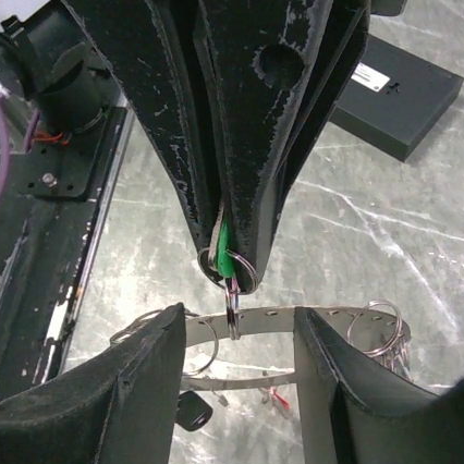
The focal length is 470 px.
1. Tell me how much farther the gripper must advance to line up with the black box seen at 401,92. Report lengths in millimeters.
Roughly 327 mm.
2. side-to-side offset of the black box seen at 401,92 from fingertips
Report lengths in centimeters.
Close to 14.0 cm to the right.
